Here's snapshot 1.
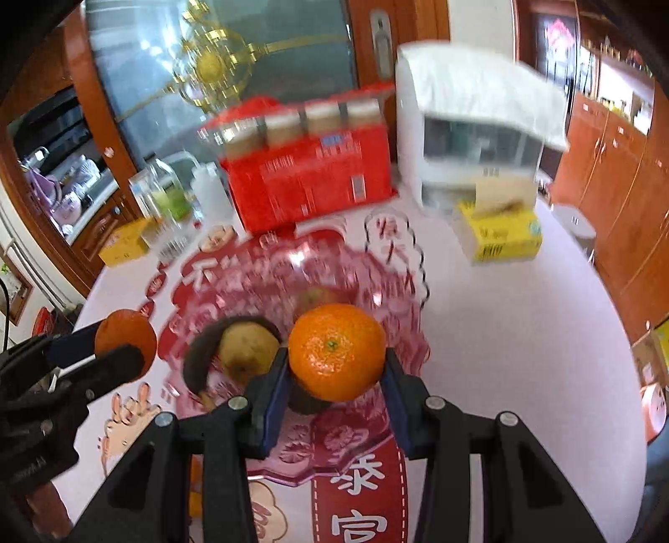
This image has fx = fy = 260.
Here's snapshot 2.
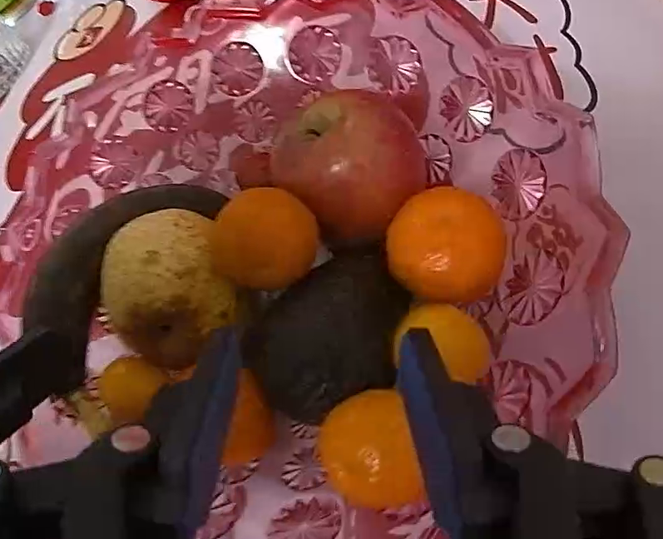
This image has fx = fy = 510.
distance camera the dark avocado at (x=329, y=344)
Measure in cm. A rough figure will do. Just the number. 18
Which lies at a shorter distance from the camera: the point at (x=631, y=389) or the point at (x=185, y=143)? point at (x=631, y=389)
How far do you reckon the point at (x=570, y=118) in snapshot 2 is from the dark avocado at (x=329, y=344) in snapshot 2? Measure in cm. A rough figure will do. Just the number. 12
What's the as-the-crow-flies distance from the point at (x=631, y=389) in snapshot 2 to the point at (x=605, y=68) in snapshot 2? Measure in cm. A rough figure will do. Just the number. 18
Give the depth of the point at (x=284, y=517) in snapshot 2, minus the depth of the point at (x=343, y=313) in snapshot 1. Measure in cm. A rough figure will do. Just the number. 6
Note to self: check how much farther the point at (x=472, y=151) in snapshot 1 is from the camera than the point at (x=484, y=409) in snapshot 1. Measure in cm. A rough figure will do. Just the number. 9
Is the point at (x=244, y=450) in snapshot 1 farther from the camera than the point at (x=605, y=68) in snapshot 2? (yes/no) no
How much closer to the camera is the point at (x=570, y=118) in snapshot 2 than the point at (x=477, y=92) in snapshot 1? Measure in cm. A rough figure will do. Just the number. 6
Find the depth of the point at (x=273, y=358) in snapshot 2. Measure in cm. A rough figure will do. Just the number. 19
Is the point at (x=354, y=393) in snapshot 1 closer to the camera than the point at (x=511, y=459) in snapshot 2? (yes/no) no
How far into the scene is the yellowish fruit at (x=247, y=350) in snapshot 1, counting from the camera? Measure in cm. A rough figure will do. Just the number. 23
